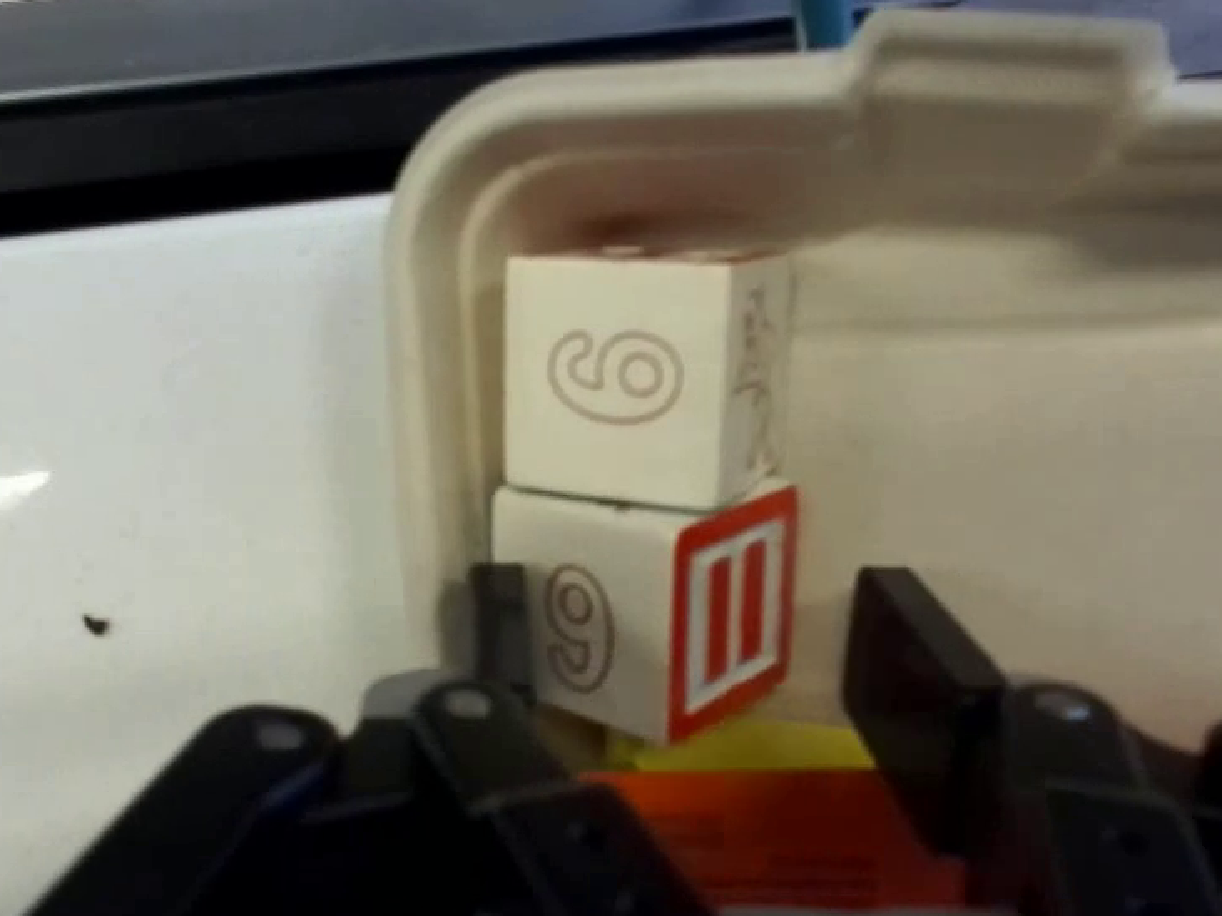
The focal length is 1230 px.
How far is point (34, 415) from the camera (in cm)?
17.7
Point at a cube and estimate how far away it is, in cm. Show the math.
Position in the image: (661, 584)
Edge pixels: (644, 508), (650, 739)
Span in the image = sqrt((650 - 644)**2 + (739 - 508)**2) = 231 px
Actual span ~ 2.9 cm
Distance from the camera = focal length * actual span / span in the image = 1230 * 2.9 / 231 = 15.4 cm
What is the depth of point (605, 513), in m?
0.149
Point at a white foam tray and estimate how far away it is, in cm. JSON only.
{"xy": [1159, 355], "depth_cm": 16.4}
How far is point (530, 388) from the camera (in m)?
0.152
